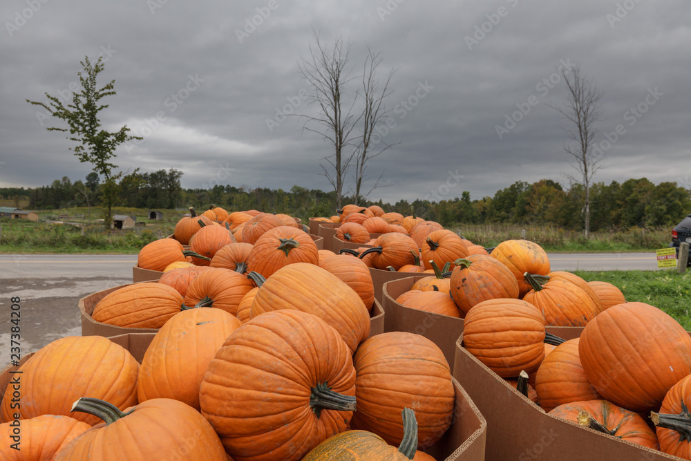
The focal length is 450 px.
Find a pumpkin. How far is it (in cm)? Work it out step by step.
Pixel: (315, 300)
Endpoints: (267, 280), (369, 321)
Size in pixels = √((369 − 267)² + (321 − 280)²) = 110 px
Real size ≈ 32.7 cm
Distance from the camera = focal length × real size / size in pixels = 450 × 32.7 / 110 = 133.8 cm
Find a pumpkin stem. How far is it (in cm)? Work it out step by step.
Pixel: (99, 409)
Endpoints: (72, 403), (126, 415)
Size in pixels = √((126 − 72)² + (415 − 403)²) = 55 px
Real size ≈ 11.1 cm
Distance from the camera = focal length × real size / size in pixels = 450 × 11.1 / 55 = 90.8 cm
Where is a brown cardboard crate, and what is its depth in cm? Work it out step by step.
Pixel: (419, 318)
Endpoints: (382, 288), (455, 346)
Size in pixels = √((455 − 382)² + (346 − 288)²) = 93 px
Real size ≈ 35.0 cm
Distance from the camera = focal length × real size / size in pixels = 450 × 35.0 / 93 = 169.4 cm
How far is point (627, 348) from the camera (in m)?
1.23
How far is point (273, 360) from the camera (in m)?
0.95
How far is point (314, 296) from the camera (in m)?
1.32
